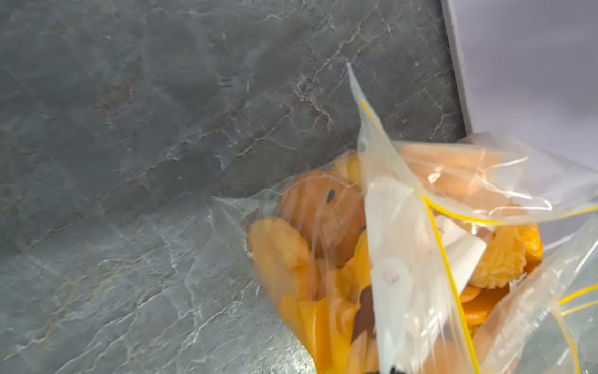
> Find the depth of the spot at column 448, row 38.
Around 0.16 meters.
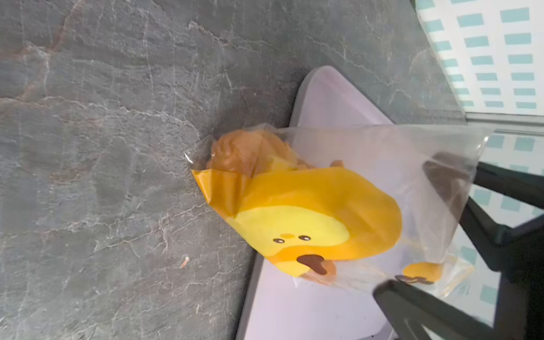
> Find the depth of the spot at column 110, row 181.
Around 0.18 meters.
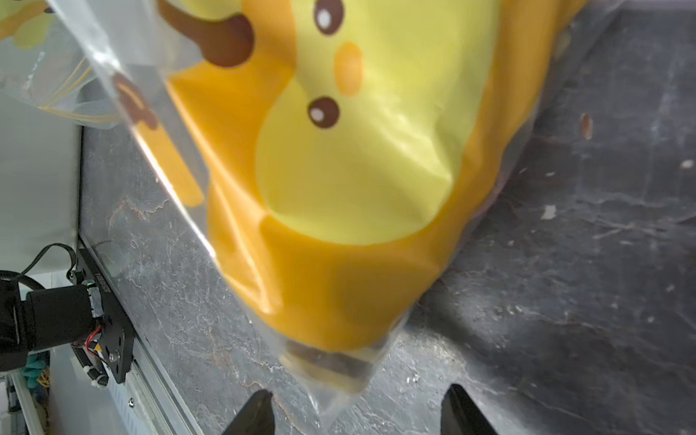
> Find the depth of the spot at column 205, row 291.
Around 0.24 meters.
